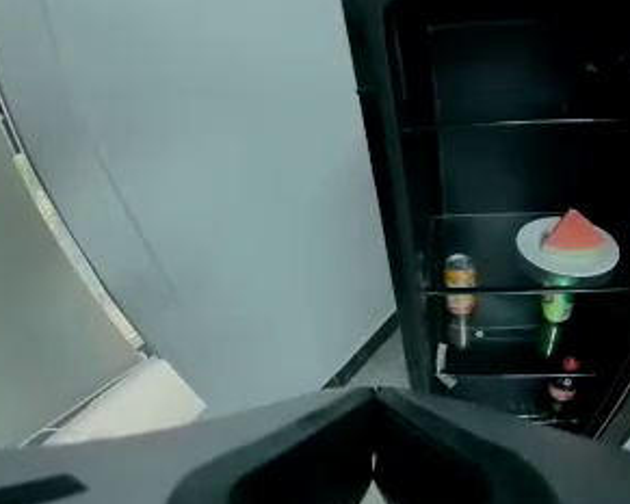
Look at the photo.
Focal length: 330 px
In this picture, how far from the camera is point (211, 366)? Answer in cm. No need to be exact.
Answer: Roughly 76 cm from the viewpoint.
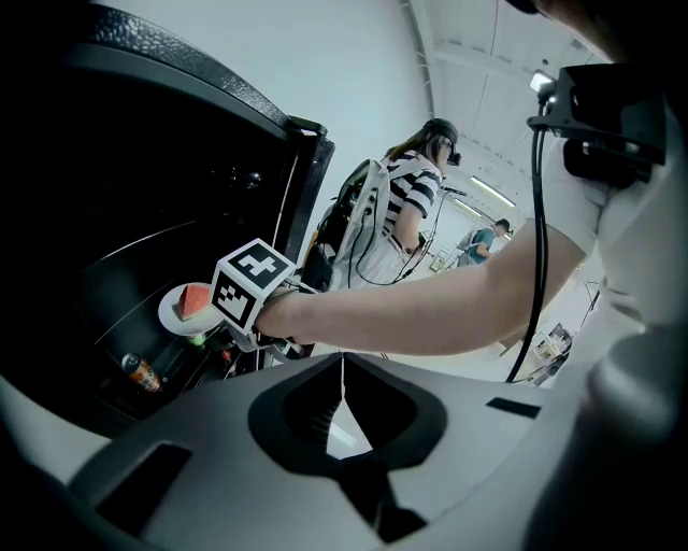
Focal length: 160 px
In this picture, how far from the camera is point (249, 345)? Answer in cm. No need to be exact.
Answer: Roughly 17 cm from the viewpoint.
